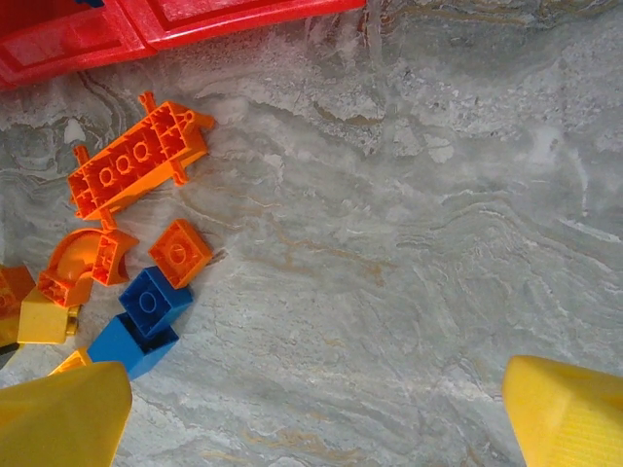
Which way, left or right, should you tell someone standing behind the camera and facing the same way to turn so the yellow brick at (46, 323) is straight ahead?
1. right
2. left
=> 2
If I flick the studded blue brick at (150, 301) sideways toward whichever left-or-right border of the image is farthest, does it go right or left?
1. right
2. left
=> 1
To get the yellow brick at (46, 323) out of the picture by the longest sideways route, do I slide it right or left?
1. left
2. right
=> 2
